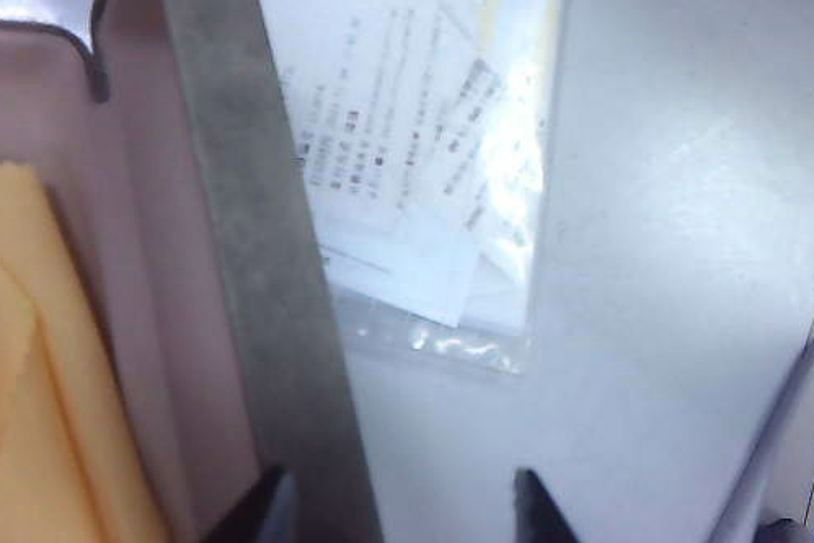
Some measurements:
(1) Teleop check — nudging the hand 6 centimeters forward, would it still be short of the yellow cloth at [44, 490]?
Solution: No.
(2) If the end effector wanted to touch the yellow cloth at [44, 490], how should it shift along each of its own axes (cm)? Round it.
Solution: 7 centimeters to the left, 4 centimeters down and 3 centimeters forward.
